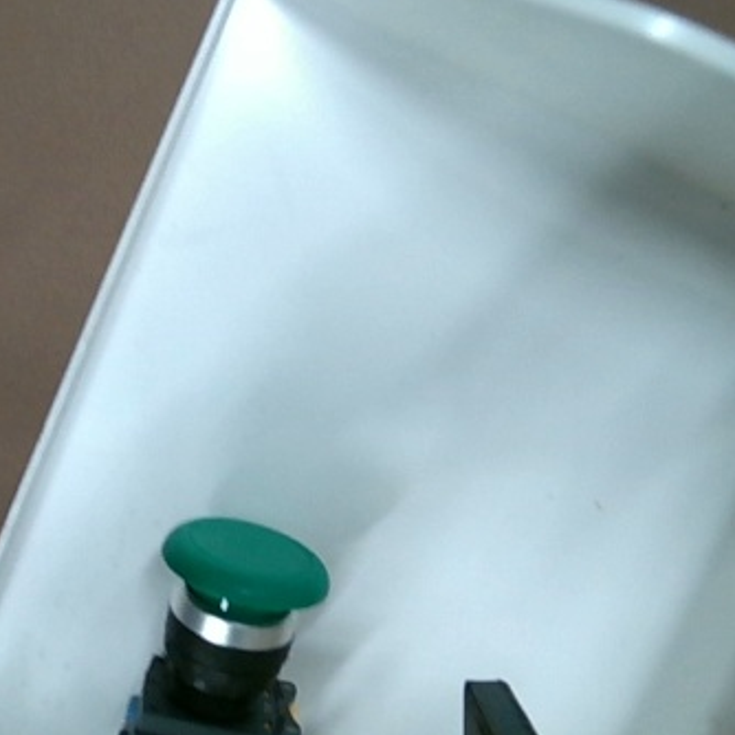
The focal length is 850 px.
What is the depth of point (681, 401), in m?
0.224
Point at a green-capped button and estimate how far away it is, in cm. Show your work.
Location: (247, 573)
Endpoints: (163, 544), (324, 598)
Size in the image = √((324 − 163)² + (598 − 544)²) = 170 px
Real size ≈ 4.1 cm
Distance = focal length × real size ÷ size in the image = 850 × 4.1 ÷ 170 = 20.5 cm
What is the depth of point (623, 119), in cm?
19.8
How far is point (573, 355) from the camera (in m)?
0.223
